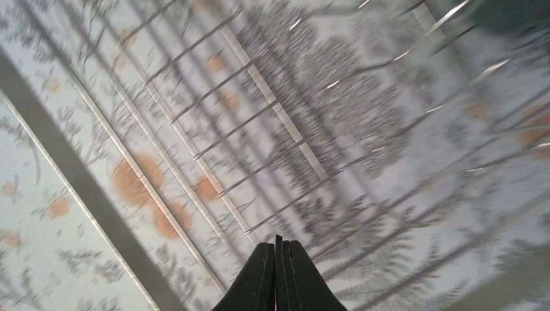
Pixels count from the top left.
1. Camera distance of the spot at pixel [161, 32], in cm? Round it.
20
2. Estimate how far from the lens the spot at pixel [385, 274] is. Use cm. Round it.
21
3. Range to the spot at pixel [268, 133], in cm? Round it.
21
4. Camera distance of the spot at pixel [486, 149], in cm? Round it.
20
5. What is the distance between the spot at pixel [161, 32] and the spot at pixel [491, 56], measured point to point, in cm? Round it.
24
6. Measure how far the spot at pixel [486, 149] and the spot at pixel [385, 274] are from each other. Use cm. Round it.
12
